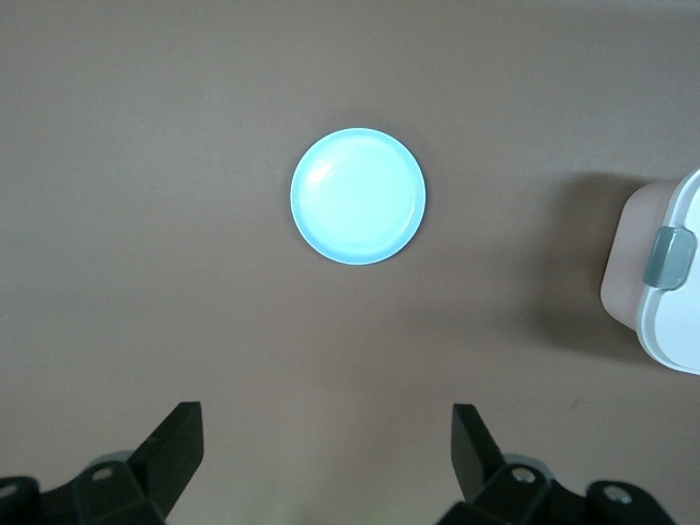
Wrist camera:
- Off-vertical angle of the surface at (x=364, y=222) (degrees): 89
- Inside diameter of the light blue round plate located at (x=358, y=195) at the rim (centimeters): 16.9
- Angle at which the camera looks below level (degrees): 81
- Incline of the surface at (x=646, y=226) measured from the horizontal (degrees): 81
